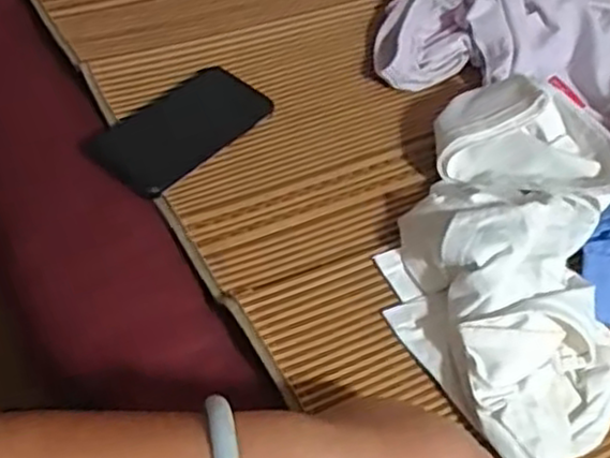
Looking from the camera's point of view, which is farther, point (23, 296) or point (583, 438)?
point (23, 296)

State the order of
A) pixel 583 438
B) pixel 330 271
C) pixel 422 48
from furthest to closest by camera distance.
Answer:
pixel 422 48 > pixel 330 271 > pixel 583 438

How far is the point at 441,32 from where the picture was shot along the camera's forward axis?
2.533 feet

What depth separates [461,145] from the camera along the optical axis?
0.63 meters

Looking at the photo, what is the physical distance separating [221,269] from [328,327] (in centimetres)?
9.2

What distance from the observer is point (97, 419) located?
397 mm

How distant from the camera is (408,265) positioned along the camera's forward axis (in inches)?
23.03

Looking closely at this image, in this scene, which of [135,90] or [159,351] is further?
[135,90]

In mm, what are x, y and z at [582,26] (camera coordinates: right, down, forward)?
(272, -199, 775)

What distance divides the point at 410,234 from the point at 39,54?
0.41 metres

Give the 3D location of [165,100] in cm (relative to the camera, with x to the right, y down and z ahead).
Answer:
(-12.9, -11.9, 68.9)

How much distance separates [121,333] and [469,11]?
45.1 centimetres

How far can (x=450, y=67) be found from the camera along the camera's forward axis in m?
0.75

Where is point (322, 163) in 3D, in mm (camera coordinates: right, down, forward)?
(14, -56, 656)

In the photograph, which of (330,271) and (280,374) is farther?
(330,271)

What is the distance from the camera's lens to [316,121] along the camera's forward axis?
692 millimetres

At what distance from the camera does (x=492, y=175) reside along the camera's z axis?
62.9 cm

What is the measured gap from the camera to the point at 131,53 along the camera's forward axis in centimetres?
71.9

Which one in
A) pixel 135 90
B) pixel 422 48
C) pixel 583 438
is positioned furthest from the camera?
pixel 422 48

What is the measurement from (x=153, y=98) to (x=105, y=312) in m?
0.23

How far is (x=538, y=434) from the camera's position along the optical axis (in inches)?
19.54

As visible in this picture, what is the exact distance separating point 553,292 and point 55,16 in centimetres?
53.5

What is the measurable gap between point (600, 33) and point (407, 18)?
0.19m
